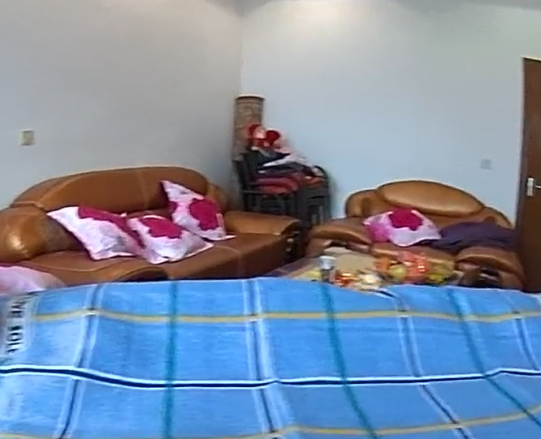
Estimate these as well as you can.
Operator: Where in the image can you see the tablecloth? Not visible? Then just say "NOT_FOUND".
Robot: [391, 365]
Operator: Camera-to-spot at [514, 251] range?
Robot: 355 cm
